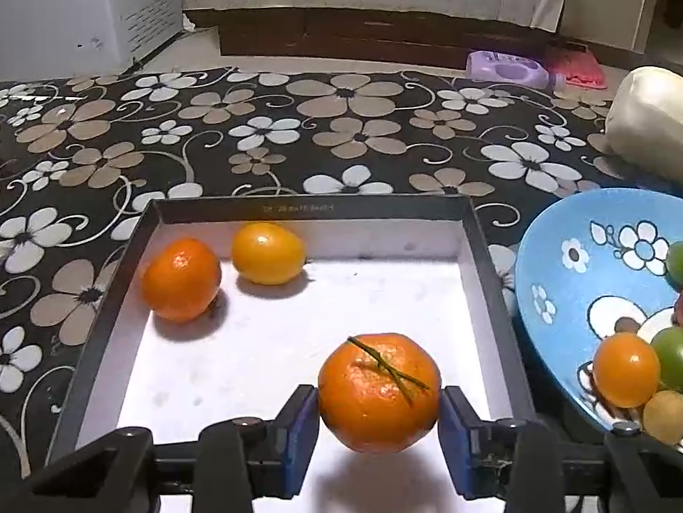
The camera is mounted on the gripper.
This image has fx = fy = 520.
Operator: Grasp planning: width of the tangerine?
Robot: about 34 millimetres
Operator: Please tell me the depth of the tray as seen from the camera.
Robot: about 250 millimetres
